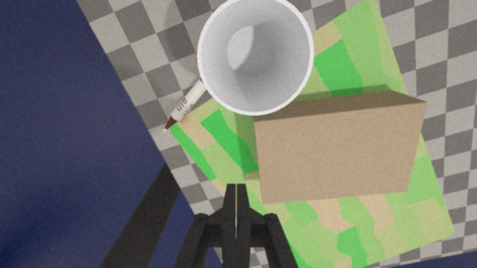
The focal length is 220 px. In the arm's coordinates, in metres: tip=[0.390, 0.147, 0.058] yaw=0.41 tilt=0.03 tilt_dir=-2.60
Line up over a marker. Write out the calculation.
Marker: at (186, 103)
Spot straight below the gripper: (239, 121)
Gap right in the picture ≈ -0.068 m
Gap up in the picture ≈ 0.029 m
Picture right, in the arm's axes = (cos(yaw), sin(yaw)) = (cos(0.41), sin(0.41)) = (0.917, 0.399)
Picture up, in the arm's axes = (-sin(yaw), cos(yaw)) = (-0.399, 0.917)
Move = gap right × picture right + gap up × picture up = -0.068 × (0.917, 0.399) + 0.029 × (-0.399, 0.917) = (-0.074, -0.001) m
New position = tip + move = (0.390, 0.147) + (-0.074, -0.001) = (0.316, 0.146) m
Distance to move = √((-0.074)² + (-0.001)²) = 0.074 m
Lined up to begin with (within 0.02 m)? 0.074 ≥ 0.02, so no
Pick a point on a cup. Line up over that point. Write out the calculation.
Cup: at (255, 55)
Spot straight below the gripper: (239, 121)
Gap right in the picture ≈ 0.018 m
Gap up in the picture ≈ 0.088 m
Picture right, in the arm's axes = (cos(yaw), sin(yaw)) = (cos(0.41), sin(0.41)) = (0.917, 0.399)
Picture up, in the arm's axes = (-sin(yaw), cos(yaw)) = (-0.399, 0.917)
Move = gap right × picture right + gap up × picture up = 0.018 × (0.917, 0.399) + 0.088 × (-0.399, 0.917) = (-0.019, 0.088) m
New position = tip + move = (0.390, 0.147) + (-0.019, 0.088) = (0.371, 0.235) m
Distance to move = √((-0.019)² + 0.088²) = 0.090 m
Lined up to begin with (within 0.02 m)? 0.090 ≥ 0.02, so no
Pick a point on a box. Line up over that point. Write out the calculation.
Box: at (338, 147)
Spot straight below the gripper: (239, 121)
Gap right in the picture ≈ 0.115 m
Gap up in the picture ≈ -0.007 m
Picture right, in the arm's axes = (cos(yaw), sin(yaw)) = (cos(0.41), sin(0.41)) = (0.917, 0.399)
Picture up, in the arm's axes = (-sin(yaw), cos(yaw)) = (-0.399, 0.917)
Move = gap right × picture right + gap up × picture up = 0.115 × (0.917, 0.399) + (-0.007) × (-0.399, 0.917) = (0.108, 0.039) m
New position = tip + move = (0.390, 0.147) + (0.108, 0.039) = (0.498, 0.186) m
Distance to move = √(0.108² + 0.039²) = 0.115 m
Lined up to begin with (within 0.02 m)? 0.115 ≥ 0.02, so no
